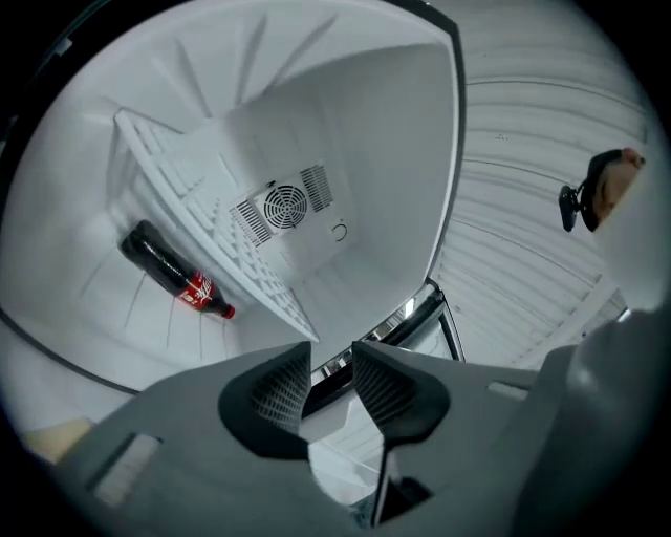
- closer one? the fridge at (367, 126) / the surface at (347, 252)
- The nearer one is the fridge at (367, 126).
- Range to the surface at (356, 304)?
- Maybe 31.4 centimeters.
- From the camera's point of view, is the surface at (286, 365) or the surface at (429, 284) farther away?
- The surface at (429, 284) is farther.
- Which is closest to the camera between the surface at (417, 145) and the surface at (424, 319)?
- The surface at (417, 145) sits closer.
